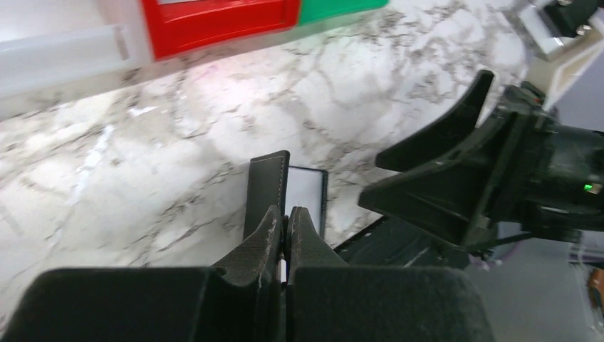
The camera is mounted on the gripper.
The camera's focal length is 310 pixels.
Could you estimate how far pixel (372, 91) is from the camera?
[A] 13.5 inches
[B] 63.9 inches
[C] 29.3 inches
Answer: A
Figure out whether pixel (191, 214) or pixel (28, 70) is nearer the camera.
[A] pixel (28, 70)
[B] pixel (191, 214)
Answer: A
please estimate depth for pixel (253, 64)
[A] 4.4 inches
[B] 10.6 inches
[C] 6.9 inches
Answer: B
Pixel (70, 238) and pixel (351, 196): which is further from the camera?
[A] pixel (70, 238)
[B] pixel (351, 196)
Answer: B
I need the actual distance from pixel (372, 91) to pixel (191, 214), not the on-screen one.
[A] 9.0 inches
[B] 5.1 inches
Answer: A
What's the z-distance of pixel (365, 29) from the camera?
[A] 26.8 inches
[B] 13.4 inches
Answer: B
